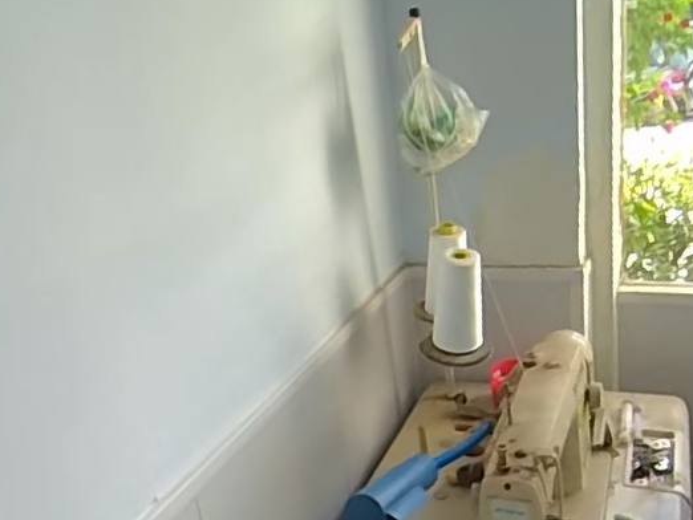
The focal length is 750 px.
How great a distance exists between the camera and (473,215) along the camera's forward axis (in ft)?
4.953

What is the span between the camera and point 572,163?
141.2 cm

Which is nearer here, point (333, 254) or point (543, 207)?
point (333, 254)

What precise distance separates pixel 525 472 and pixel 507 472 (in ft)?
0.068

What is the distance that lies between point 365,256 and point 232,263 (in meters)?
0.420

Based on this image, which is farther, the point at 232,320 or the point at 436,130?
the point at 436,130

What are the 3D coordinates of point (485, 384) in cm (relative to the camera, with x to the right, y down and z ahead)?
(28.5, 25.5, 151.2)

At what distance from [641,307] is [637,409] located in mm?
468

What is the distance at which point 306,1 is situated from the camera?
1124mm

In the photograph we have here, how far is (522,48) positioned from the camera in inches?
54.69

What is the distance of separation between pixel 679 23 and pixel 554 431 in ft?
4.964

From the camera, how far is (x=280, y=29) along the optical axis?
1.054 metres

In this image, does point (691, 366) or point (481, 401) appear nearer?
point (481, 401)

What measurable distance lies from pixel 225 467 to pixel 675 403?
34.85 inches

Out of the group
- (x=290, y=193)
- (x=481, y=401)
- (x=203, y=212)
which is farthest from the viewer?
(x=481, y=401)

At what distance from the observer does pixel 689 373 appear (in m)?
1.745

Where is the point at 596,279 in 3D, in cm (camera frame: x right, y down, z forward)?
(51.5, 4.0, 152.1)

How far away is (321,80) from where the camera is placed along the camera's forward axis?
3.977 feet

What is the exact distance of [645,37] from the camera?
6.897ft

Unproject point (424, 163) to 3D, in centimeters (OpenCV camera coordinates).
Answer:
(13.1, -16.2, 126.5)

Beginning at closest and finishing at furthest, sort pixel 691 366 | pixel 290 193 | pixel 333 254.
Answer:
1. pixel 290 193
2. pixel 333 254
3. pixel 691 366

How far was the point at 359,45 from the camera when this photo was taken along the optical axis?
1.352 m

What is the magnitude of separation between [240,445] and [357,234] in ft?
1.648
